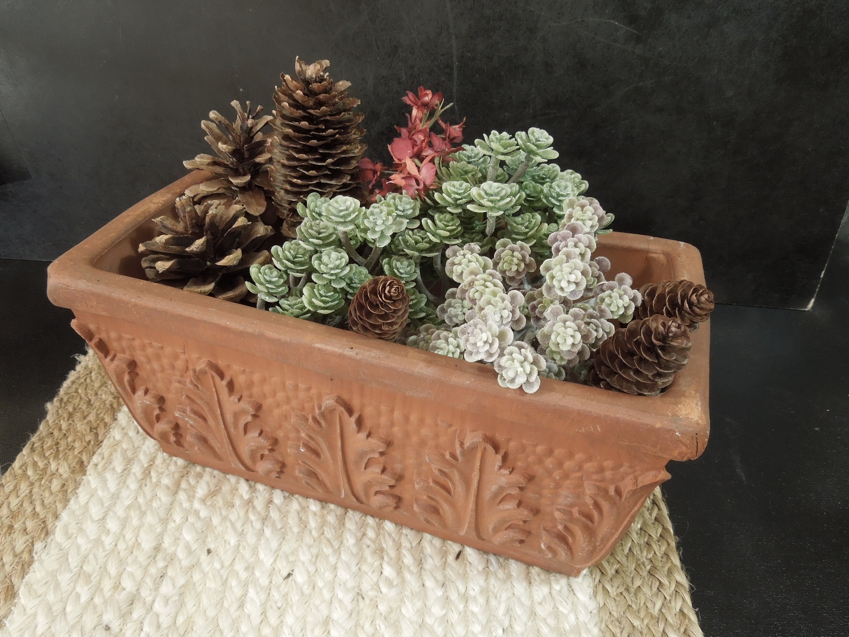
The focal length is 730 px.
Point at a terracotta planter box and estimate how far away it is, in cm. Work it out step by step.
Pixel: (384, 407)
Opposite edges: (53, 300), (700, 453)
Apparent size = √((700 - 53)² + (453 - 300)²) = 665 px
True size ≈ 36.1 cm
Depth = focal length · true size / apparent size = 730 · 36.1 / 665 = 39.6 cm
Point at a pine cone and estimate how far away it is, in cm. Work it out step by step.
Pixel: (315, 138)
Opposite edges: (296, 217), (320, 59)
Apparent size = √((320 - 296)² + (217 - 59)²) = 160 px
True size ≈ 9.7 cm
Depth = focal length · true size / apparent size = 730 · 9.7 / 160 = 44.3 cm
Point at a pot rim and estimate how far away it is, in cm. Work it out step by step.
Pixel: (394, 359)
Opposite edges: (47, 273), (705, 410)
Apparent size = √((705 - 47)² + (410 - 273)²) = 672 px
True size ≈ 33.8 cm
Depth = focal length · true size / apparent size = 730 · 33.8 / 672 = 36.7 cm
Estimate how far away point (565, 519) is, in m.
0.390
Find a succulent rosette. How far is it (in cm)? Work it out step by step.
Pixel: (465, 262)
Opposite edges: (445, 265), (490, 258)
Apparent size = √((490 - 445)² + (265 - 258)²) = 46 px
True size ≈ 2.3 cm
Depth = focal length · true size / apparent size = 730 · 2.3 / 46 = 36.5 cm
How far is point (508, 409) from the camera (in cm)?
35.2
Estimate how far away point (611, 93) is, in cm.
57.1
